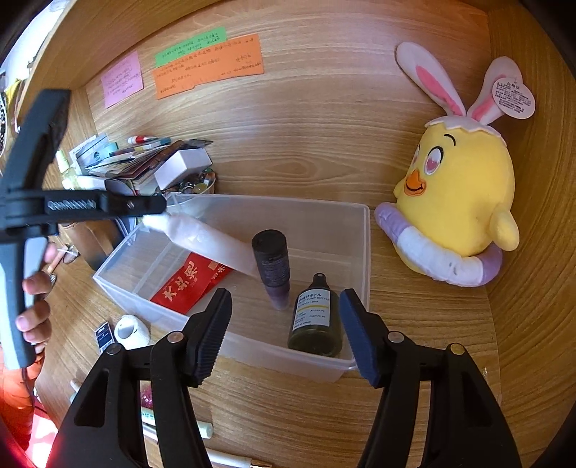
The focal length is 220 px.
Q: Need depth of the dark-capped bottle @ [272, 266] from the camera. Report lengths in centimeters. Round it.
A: 16 centimeters
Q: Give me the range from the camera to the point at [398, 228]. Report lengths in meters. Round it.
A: 0.18 meters
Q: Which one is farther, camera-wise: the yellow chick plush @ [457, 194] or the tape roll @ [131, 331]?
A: the tape roll
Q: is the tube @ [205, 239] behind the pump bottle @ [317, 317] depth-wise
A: yes
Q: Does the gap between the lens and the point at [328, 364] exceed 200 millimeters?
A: no
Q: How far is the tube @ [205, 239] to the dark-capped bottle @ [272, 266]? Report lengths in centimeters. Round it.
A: 7 centimeters
